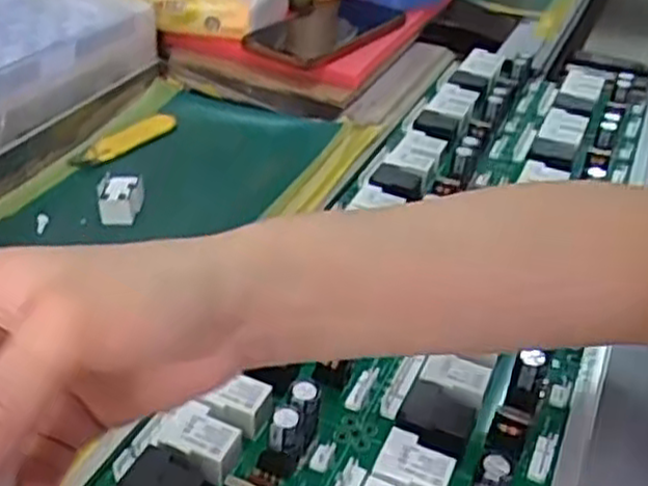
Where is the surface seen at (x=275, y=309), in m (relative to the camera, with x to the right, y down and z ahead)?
(-0.016, 0.022, 0.247)

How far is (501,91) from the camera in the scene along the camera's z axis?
0.667 m

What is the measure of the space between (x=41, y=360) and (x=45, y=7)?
0.496 meters

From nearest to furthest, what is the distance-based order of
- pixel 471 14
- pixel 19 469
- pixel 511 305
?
pixel 19 469, pixel 511 305, pixel 471 14

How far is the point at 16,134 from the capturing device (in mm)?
588

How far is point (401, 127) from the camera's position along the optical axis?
639mm

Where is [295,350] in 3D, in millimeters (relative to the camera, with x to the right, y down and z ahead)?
(-10, 37, 266)

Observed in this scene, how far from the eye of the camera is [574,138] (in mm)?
605

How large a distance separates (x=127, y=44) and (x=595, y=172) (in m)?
0.390

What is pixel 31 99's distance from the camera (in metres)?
0.566

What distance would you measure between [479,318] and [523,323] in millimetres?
24

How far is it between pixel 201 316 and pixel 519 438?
0.632ft

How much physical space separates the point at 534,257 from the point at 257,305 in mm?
121

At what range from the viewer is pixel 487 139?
614 mm

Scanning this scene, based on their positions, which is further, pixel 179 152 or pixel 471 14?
pixel 471 14

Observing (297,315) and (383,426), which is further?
(383,426)

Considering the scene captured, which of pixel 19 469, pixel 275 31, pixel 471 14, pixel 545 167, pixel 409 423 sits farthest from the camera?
pixel 471 14

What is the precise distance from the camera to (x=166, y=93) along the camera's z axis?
641 mm

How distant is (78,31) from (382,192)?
0.860 ft

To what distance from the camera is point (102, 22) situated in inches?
23.26

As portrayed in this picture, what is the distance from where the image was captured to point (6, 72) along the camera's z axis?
1.716ft

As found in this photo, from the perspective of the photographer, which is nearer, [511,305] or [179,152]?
[511,305]

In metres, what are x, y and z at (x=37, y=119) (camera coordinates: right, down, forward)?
(-0.222, -0.096, 0.589)
